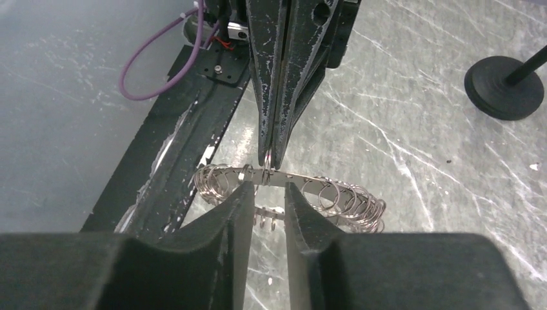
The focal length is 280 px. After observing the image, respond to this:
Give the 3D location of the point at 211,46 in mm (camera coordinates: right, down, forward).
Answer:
(-111, -177, 461)

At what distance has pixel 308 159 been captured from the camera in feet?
1.31

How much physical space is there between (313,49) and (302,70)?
0.01 meters

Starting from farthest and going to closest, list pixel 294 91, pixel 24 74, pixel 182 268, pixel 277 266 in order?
pixel 24 74 > pixel 277 266 > pixel 294 91 > pixel 182 268

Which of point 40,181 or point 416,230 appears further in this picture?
point 40,181

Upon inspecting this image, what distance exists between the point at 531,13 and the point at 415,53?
0.24 m

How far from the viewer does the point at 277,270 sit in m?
0.35

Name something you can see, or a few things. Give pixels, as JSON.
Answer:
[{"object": "keyring", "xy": [335, 194]}]

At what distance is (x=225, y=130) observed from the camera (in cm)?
41.8

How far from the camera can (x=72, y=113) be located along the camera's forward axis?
1.397 feet

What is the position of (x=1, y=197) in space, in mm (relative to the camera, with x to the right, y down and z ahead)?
(-380, 61, 381)

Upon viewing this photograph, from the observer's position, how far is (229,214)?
0.10m

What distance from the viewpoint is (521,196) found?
0.38 meters

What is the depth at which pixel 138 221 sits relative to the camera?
1.205 ft

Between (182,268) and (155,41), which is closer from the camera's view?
(182,268)

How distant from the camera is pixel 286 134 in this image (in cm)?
14.7

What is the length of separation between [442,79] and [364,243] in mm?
502
